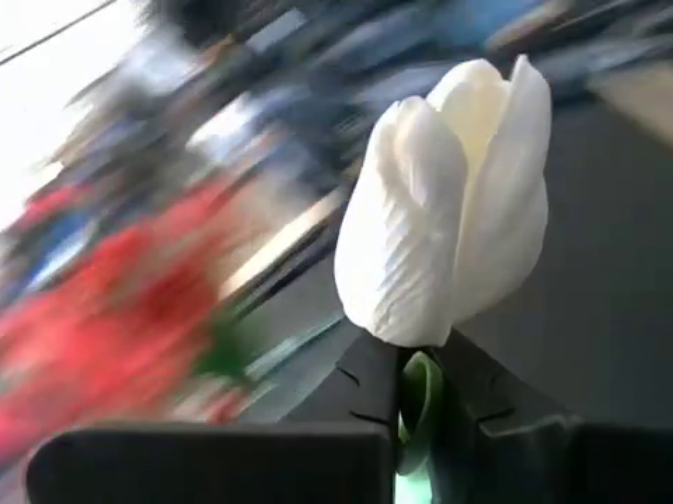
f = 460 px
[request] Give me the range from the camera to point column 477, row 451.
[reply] 6.0cm from the camera.
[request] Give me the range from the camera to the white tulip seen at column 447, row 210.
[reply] 8.1cm from the camera.
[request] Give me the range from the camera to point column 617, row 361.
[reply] 31.2cm from the camera.
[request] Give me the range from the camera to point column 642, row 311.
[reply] 31.8cm from the camera.
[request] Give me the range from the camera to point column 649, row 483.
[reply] 3.4cm from the camera.
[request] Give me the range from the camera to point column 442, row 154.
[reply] 8.1cm from the camera.
